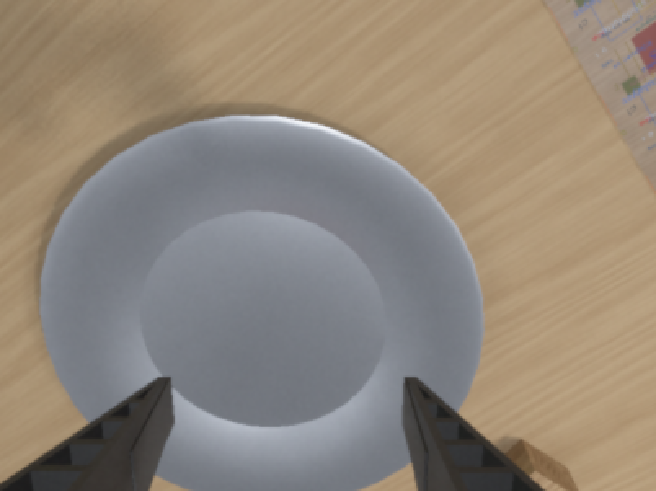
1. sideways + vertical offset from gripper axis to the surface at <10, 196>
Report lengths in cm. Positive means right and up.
(-17.2, 2.6)
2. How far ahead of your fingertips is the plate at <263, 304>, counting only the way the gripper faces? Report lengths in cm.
18.1
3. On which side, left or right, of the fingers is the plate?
left
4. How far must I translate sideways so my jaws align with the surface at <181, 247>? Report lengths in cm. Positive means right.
-7.3
